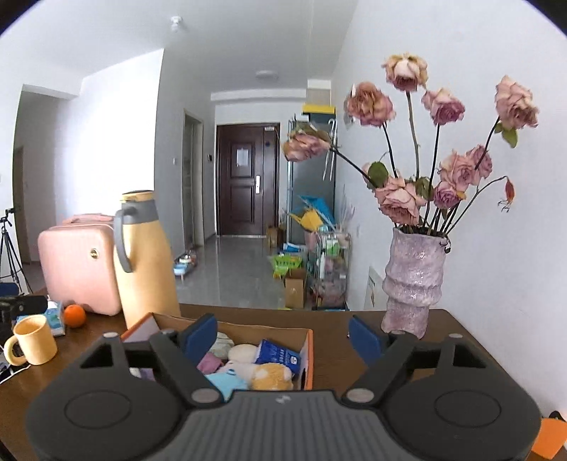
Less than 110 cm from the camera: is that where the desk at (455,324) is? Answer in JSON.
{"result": true}
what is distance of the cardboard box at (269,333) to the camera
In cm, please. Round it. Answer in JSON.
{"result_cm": 47}
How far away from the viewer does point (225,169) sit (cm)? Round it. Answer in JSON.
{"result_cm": 459}
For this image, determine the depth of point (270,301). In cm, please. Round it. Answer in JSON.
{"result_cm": 247}
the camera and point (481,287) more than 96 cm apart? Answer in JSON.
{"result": false}
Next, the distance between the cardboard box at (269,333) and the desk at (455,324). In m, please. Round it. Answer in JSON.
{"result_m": 0.49}
